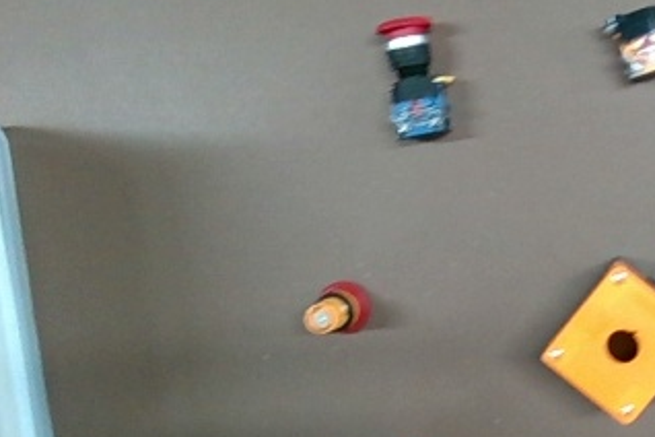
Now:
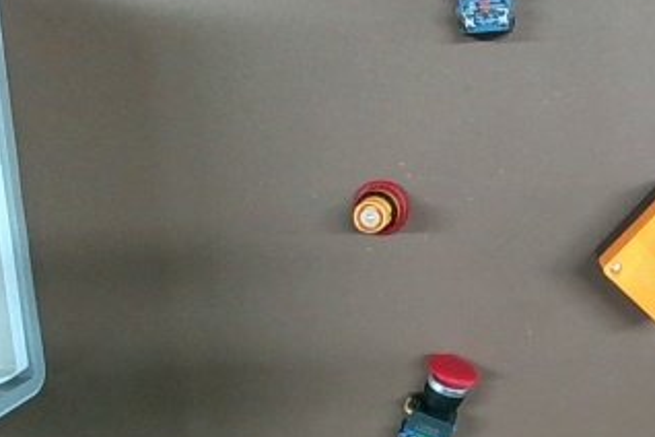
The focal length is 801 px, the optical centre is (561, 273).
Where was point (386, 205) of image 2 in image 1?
[340, 305]
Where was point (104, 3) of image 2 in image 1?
[93, 141]
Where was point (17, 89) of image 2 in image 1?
[27, 223]
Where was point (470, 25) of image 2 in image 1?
[405, 130]
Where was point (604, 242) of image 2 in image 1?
[561, 327]
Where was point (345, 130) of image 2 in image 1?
[306, 237]
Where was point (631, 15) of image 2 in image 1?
[564, 104]
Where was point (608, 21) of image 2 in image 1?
[542, 112]
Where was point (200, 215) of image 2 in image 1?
[184, 325]
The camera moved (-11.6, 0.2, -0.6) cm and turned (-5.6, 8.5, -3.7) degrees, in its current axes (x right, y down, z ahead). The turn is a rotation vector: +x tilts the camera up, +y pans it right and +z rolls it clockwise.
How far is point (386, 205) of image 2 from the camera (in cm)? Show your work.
Same point in image 1: (340, 305)
Lens distortion: small
Without the rotation = (340, 305) rotated by (5.6, -8.5, 3.7) degrees = (206, 207)
Disparity in x = 206 - 386 = -180 px
Pixels from centre = 206 - 561 = -355 px
Depth = (focal length * move right - pixels from centre * move ahead) / disparity = (801 * (-11.6) - (-355) * (-0.6)) / (-180) = (-9291.6 - 213) / (-180) = -9504.6 / (-180) = 52.8 cm
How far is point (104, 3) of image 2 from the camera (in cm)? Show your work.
Same point in image 1: (93, 141)
Lens distortion: small
Without the rotation = (93, 141) rotated by (5.6, -8.5, 3.7) degrees = (-84, 1)
Disparity in x = -84 - 104 = -188 px
Pixels from centre = -84 - 561 = -645 px
Depth = (focal length * move right - pixels from centre * move ahead) / disparity = (801 * (-11.6) - (-645) * (-0.6)) / (-188) = (-9291.6 - 387) / (-188) = -9678.6 / (-188) = 51.5 cm
